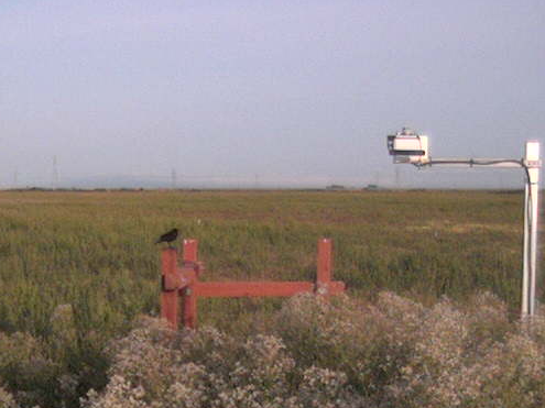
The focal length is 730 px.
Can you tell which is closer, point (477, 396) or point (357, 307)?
point (477, 396)

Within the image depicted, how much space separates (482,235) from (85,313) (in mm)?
17865

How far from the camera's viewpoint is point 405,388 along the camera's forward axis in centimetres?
366

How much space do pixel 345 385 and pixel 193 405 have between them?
3.13ft

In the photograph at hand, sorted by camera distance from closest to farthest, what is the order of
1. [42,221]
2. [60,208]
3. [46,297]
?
[46,297], [42,221], [60,208]

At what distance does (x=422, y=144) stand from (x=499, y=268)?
7001 mm

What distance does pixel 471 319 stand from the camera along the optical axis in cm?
543

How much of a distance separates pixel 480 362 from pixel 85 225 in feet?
58.0

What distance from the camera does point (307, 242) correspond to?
18.2m

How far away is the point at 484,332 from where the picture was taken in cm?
517

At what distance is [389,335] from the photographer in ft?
14.1

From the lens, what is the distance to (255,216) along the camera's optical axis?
37.5m

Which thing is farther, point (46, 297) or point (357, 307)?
point (46, 297)

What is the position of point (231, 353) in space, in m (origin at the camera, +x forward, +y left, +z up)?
(4.86, 0.27, -0.99)

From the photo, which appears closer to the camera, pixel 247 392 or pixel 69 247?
pixel 247 392

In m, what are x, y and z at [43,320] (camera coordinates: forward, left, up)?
(8.07, 2.55, -1.30)

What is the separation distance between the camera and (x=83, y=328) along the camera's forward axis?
772 centimetres

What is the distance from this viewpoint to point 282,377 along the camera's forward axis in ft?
13.7

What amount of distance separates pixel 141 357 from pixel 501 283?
783 centimetres

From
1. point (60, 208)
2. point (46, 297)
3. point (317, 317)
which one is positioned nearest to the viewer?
point (317, 317)

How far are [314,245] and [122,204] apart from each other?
3586 cm

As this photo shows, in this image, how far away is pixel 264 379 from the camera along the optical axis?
163 inches

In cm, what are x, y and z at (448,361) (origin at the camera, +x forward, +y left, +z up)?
(376, -89, -80)
